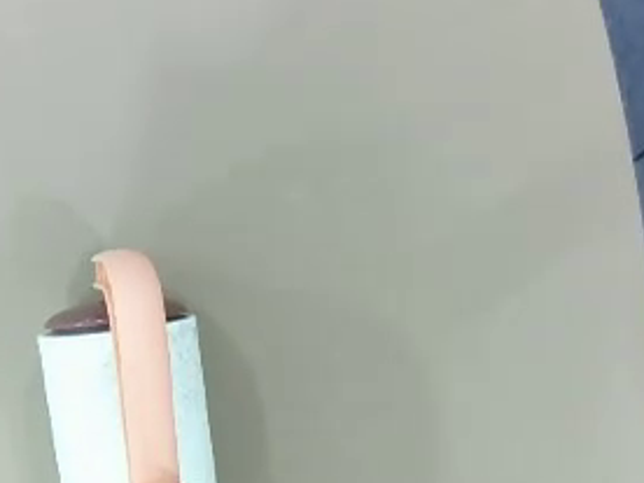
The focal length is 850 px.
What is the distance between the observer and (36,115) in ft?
0.813

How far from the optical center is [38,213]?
0.251 meters

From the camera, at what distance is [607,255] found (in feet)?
0.886

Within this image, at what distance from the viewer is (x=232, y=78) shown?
253 millimetres

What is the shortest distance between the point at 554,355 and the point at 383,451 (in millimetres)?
65

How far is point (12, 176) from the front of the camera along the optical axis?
24.9 cm

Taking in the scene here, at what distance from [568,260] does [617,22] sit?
3.486ft

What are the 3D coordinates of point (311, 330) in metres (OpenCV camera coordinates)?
(-0.003, 0.027, 0.262)

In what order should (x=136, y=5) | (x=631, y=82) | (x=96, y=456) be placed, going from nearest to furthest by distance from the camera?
(x=96, y=456) < (x=136, y=5) < (x=631, y=82)

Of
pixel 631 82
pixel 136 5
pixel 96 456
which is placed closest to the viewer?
pixel 96 456

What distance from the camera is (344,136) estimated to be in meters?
0.258

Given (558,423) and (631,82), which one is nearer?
(558,423)

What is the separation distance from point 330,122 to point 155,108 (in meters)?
0.053

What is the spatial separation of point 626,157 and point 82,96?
0.569ft

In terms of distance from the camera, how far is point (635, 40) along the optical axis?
47.63 inches

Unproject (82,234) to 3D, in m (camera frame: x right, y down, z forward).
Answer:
(-0.073, -0.003, 0.253)

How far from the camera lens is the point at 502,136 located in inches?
10.36

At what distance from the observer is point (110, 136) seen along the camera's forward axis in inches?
9.88

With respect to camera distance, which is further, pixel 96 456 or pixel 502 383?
pixel 502 383

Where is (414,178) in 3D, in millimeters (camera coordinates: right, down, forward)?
(29, -20, 262)

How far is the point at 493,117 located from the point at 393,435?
0.348ft

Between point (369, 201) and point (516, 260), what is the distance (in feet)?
0.168

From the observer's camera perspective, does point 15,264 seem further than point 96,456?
Yes
